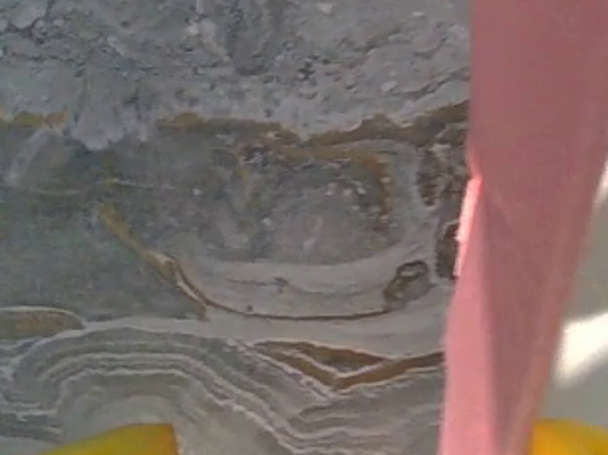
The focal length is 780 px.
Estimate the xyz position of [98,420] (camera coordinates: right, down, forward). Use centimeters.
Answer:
(-3.4, 3.2, 13.4)

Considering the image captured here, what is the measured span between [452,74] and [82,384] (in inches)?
3.36

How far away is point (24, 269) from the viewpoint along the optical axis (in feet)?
0.450

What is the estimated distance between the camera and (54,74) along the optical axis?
0.141m

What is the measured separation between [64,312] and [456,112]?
7.8cm

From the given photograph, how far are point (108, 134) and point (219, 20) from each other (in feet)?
0.096

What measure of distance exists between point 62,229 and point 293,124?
4.5cm

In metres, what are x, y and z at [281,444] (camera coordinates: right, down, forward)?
(-0.004, 0.036, 0.135)

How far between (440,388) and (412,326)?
0.011m

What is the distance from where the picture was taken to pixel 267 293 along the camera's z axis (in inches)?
5.41

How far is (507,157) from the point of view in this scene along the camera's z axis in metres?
0.135

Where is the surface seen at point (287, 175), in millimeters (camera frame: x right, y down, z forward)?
(-3, -9, 140)

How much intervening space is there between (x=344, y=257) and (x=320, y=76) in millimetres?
33

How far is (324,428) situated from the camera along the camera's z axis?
135mm

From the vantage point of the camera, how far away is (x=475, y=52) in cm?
14.3

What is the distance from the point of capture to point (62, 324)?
0.136 meters

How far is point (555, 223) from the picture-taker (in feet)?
0.428

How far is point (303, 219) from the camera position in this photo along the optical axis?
13.9cm
